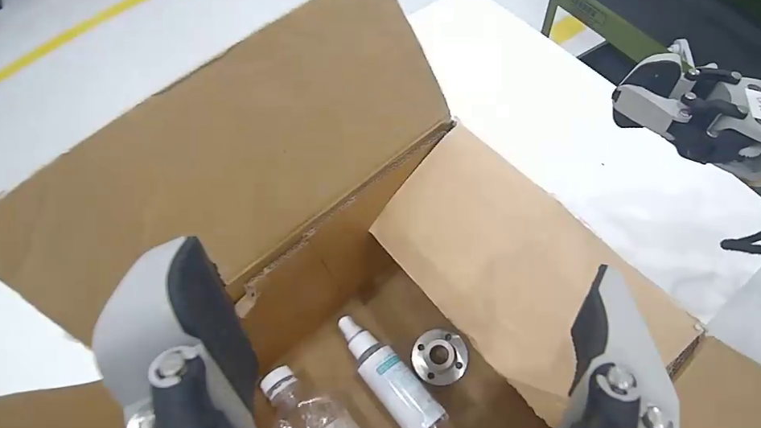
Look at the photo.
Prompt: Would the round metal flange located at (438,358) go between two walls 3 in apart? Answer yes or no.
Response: yes

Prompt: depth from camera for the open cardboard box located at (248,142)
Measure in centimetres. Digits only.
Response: 24

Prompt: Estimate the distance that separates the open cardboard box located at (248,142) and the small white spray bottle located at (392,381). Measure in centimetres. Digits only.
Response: 24

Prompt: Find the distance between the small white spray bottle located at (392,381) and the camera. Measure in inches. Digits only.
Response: 14

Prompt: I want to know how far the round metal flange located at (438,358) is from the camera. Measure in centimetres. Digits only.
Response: 38

